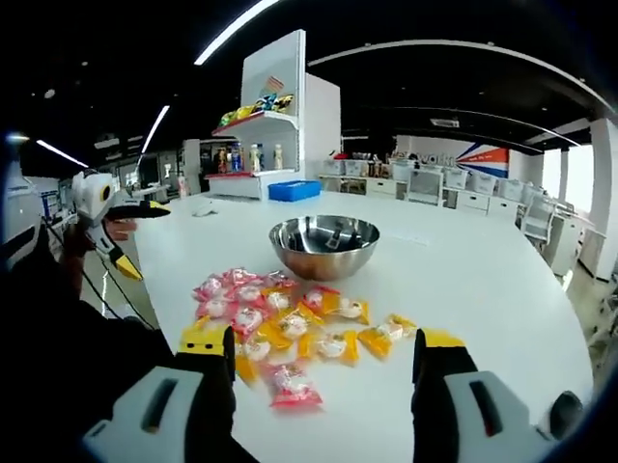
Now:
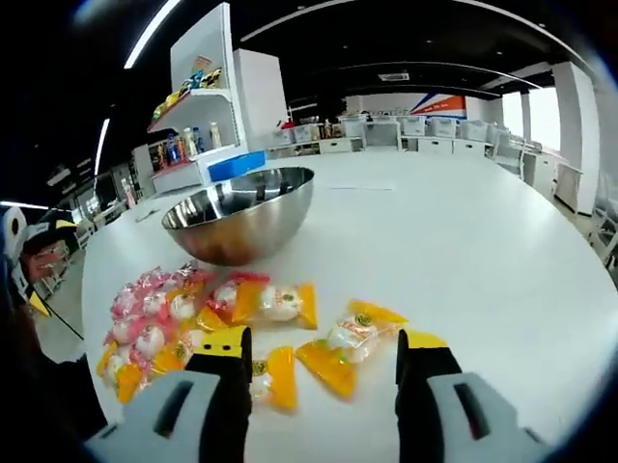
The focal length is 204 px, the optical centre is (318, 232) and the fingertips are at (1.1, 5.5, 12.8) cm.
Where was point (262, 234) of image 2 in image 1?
[341, 270]
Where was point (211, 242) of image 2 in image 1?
[308, 266]
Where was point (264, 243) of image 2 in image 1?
[341, 274]
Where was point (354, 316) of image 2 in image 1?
[392, 320]
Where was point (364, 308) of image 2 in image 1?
[397, 318]
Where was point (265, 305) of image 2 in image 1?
[341, 307]
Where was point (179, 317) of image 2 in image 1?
[277, 306]
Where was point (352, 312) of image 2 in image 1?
[391, 318]
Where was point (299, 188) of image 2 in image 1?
[370, 245]
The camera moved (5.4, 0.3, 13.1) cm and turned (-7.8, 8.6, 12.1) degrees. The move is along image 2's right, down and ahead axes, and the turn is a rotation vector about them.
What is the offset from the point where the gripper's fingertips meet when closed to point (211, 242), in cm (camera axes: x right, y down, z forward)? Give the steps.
In image 1: (308, 266)
Lens distortion: too large to triangulate
Estimated depth ~ 16.2 cm
Right of the camera ~ -9.3 cm
Down from the camera ~ 0.9 cm
From the fingertips = (right, down, depth) - fingertips = (-9.3, 0.9, 16.2) - (1.1, 5.5, 12.8) = (-10.4, -4.6, 3.4) cm
Between the fingers? no
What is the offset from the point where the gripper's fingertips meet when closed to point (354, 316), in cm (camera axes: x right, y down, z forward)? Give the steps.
In image 1: (392, 320)
Lens distortion: too large to triangulate
Estimated depth ~ 13.8 cm
Right of the camera ~ 2.6 cm
Down from the camera ~ 6.1 cm
From the fingertips = (right, down, depth) - fingertips = (2.6, 6.1, 13.8) - (1.1, 5.5, 12.8) = (1.5, 0.6, 1.0) cm
Between the fingers? maybe
